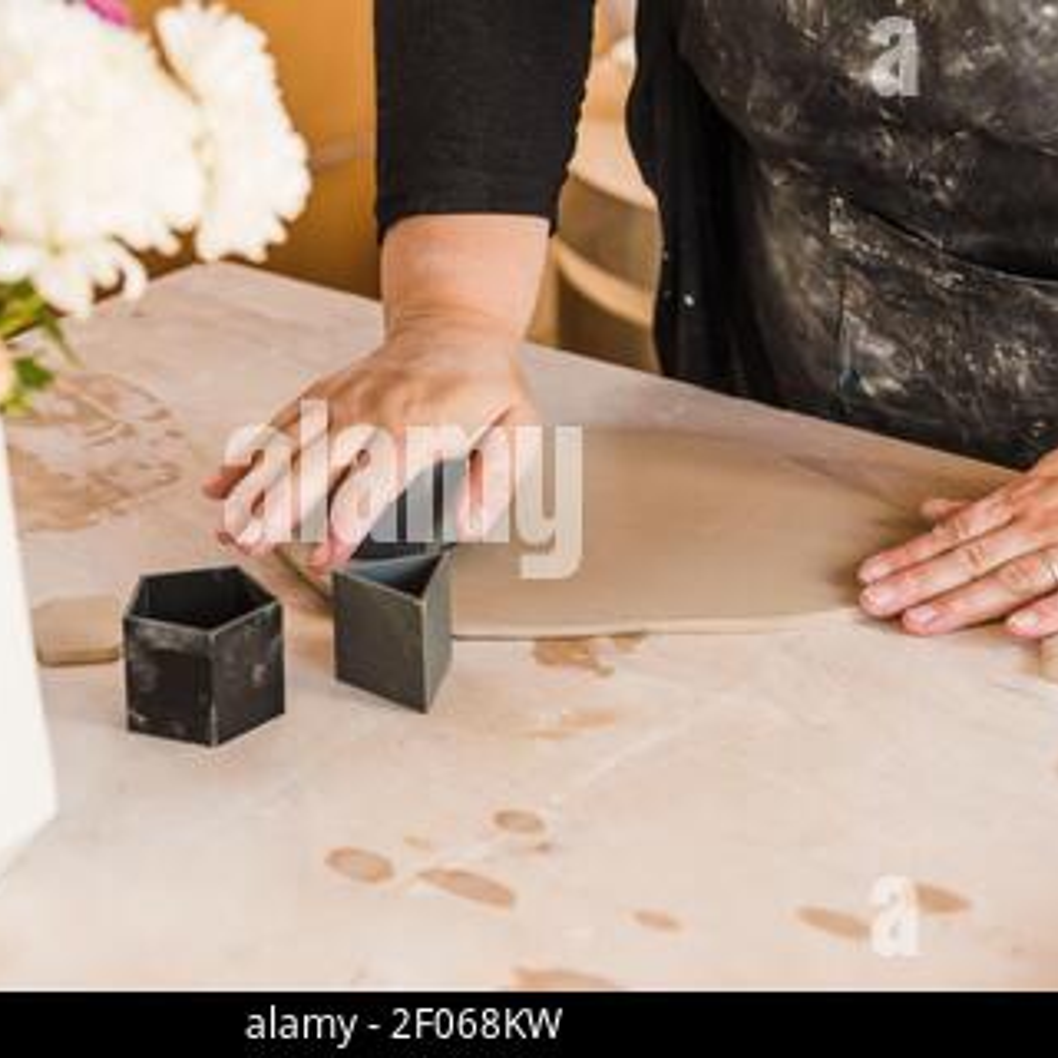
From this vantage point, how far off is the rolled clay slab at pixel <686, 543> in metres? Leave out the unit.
1.5
